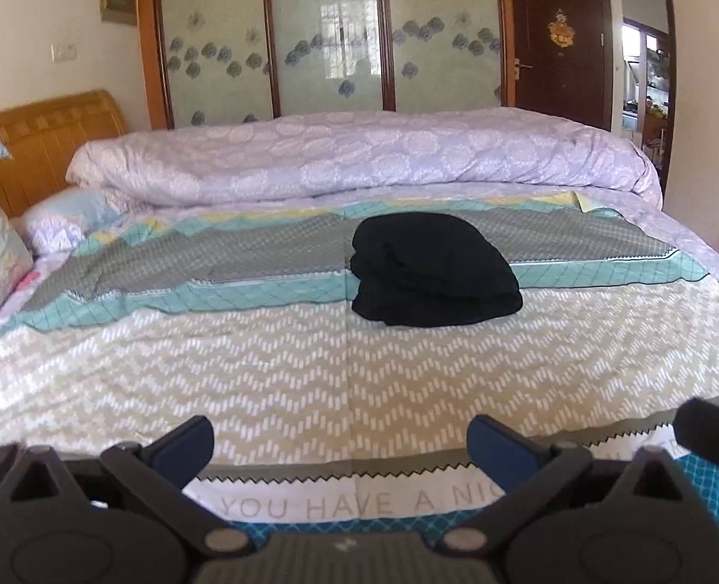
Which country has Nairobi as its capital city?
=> Nairobi is the capital of Kenya.
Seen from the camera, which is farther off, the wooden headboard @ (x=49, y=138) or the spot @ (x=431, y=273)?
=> wooden headboard
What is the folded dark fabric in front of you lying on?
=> It is lying on the patterned cover spread over the bed.
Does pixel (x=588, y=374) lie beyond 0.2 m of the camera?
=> yes
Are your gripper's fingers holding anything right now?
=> No, they're empty.
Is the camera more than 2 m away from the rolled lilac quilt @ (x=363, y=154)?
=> no
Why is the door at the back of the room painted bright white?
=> It isn't white; it's dark reddish-brown.
